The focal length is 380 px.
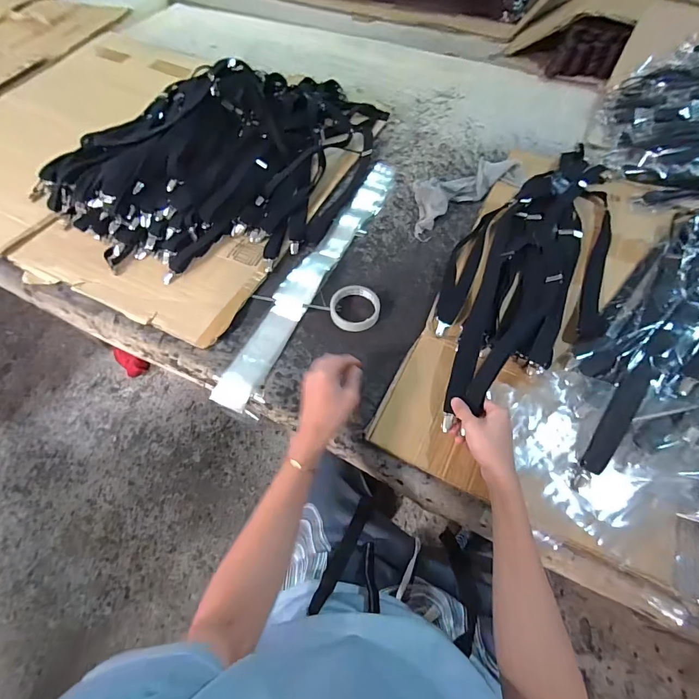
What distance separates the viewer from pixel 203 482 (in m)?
1.345

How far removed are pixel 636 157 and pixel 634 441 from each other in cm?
68.7

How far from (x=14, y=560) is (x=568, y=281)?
1.805 metres

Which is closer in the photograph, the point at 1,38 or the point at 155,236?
the point at 155,236

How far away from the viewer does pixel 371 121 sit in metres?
1.004

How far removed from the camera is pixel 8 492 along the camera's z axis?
135.0cm

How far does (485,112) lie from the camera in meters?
1.018

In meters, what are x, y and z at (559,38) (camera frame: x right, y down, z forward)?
(0.585, -0.864, 1.048)

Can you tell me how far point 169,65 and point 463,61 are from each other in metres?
0.922

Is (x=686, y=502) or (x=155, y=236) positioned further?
(x=155, y=236)

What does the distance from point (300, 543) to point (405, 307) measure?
0.431m

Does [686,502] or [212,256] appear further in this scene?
[212,256]

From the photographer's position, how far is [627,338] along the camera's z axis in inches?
23.10

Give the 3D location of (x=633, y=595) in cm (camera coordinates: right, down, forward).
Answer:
(34.7, 30.0, 46.0)

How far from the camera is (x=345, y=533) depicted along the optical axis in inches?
23.19

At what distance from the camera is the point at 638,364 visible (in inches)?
21.54

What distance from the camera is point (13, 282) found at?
774mm

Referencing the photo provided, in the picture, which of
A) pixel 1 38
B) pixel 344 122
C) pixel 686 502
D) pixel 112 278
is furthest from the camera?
pixel 1 38

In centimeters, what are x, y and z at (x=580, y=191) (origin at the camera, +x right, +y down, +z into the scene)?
(47.8, -32.8, 78.2)

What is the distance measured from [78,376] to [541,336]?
1.742m

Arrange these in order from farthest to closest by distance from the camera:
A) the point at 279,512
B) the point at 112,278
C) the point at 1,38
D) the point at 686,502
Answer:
the point at 1,38, the point at 112,278, the point at 686,502, the point at 279,512

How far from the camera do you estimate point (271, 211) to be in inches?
31.84

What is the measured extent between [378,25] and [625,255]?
118.7 centimetres
